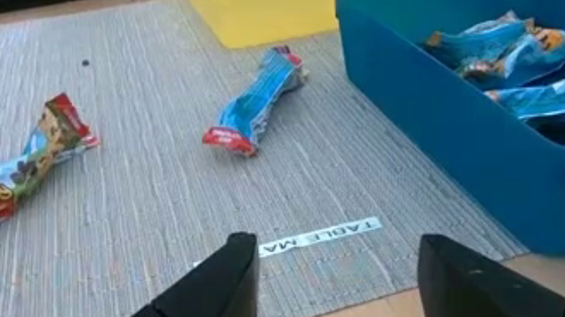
depth reading for the spot at pixel (175, 71): 19 inches
viewer distance to the spot at pixel (238, 206): 12 inches
measured depth of the spot at pixel (107, 192): 13 inches
viewer distance to the spot at pixel (67, 232): 12 inches
the spot at pixel (456, 314) depth (from camera): 3 inches
depth of the spot at pixel (172, 187): 13 inches
